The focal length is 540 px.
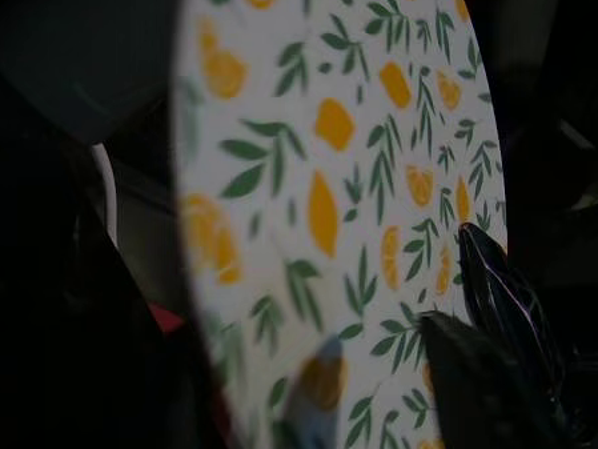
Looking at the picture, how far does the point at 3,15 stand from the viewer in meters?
0.330

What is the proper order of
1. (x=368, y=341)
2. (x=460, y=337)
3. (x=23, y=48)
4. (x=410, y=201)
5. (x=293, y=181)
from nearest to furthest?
(x=460, y=337), (x=293, y=181), (x=368, y=341), (x=410, y=201), (x=23, y=48)

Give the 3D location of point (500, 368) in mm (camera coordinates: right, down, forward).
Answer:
(32, 23, 88)

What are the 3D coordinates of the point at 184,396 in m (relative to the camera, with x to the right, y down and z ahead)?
(-0.019, 0.028, 0.088)

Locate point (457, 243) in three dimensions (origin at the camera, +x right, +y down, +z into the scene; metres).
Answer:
(0.060, 0.007, 0.210)

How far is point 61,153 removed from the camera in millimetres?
386

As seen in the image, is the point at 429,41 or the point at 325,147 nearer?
the point at 325,147

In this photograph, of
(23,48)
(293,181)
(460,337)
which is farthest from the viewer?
(23,48)

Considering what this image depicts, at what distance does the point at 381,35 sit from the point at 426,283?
0.266 feet

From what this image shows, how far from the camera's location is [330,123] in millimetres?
141

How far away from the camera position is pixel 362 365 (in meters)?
0.145

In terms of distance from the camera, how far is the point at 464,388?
0.293 ft

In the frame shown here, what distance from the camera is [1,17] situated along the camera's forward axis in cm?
33.0

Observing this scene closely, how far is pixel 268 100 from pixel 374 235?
56 mm

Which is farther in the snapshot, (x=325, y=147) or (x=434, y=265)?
(x=434, y=265)

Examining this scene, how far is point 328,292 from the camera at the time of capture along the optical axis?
0.135m

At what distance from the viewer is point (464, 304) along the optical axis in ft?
0.688

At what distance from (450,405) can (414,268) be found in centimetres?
8.5

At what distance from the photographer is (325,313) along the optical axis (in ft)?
0.436

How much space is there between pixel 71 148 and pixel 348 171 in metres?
0.307

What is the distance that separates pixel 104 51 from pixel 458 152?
24.3cm

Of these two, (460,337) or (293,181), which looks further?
(293,181)

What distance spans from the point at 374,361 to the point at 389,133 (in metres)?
0.069
